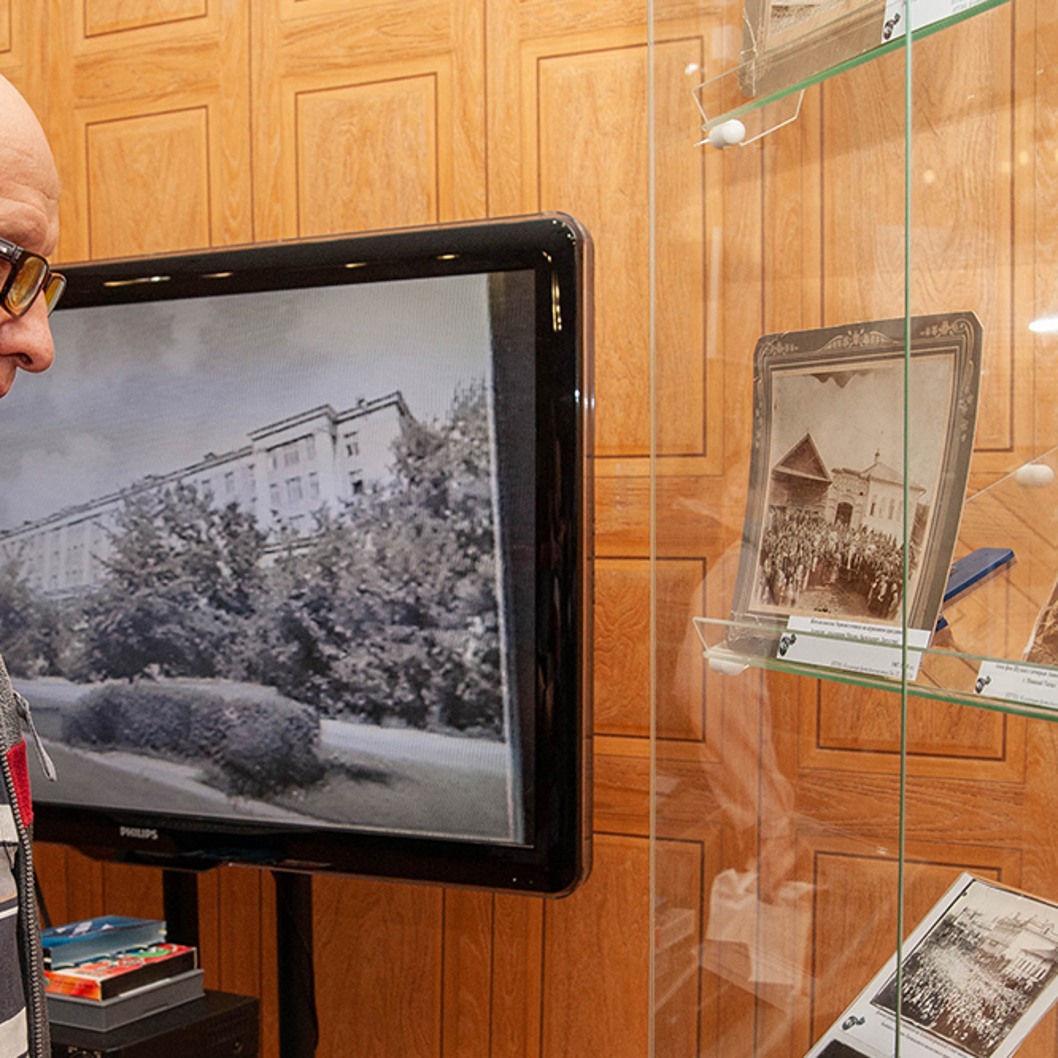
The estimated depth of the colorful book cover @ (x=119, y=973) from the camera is 1.62m.
